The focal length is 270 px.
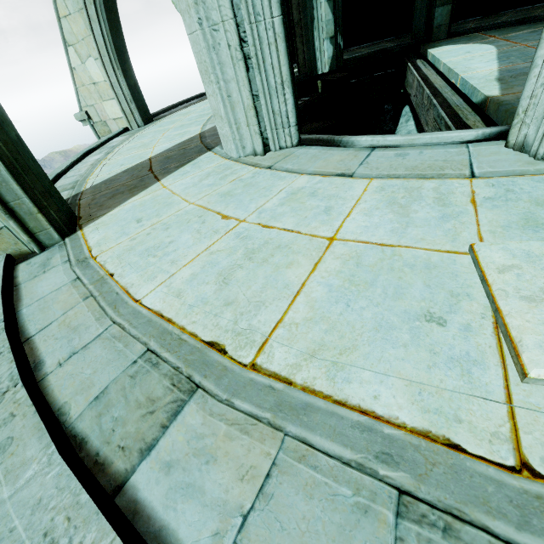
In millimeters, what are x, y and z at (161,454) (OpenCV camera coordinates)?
(-451, 742, 1106)

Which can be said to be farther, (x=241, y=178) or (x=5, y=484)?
(x=241, y=178)

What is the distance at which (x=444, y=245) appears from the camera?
164 cm

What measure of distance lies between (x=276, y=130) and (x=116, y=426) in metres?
3.40

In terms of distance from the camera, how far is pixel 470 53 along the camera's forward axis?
580 centimetres

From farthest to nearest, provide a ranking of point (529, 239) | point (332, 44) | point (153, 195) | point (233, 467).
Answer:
point (332, 44), point (153, 195), point (529, 239), point (233, 467)

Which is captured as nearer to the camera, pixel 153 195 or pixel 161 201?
pixel 161 201

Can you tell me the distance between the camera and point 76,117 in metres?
7.68

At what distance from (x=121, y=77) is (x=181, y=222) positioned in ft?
22.0

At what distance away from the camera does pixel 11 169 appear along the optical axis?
8.13 feet

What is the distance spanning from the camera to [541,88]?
197cm

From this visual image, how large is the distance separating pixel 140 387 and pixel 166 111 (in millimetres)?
9803

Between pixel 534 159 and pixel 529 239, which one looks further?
pixel 534 159

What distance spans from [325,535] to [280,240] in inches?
62.9

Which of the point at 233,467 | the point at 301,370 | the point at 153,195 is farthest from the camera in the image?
the point at 153,195

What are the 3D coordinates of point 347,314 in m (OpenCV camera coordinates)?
(0.39, 0.22, 1.42)

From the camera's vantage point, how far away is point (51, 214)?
2.80m

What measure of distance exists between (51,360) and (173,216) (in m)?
1.61

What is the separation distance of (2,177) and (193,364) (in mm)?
2612

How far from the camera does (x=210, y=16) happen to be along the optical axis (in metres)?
2.77

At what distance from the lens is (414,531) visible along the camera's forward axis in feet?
2.62

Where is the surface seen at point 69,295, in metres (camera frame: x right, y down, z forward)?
(-1.57, 0.18, 2.11)

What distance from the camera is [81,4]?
19.4 ft
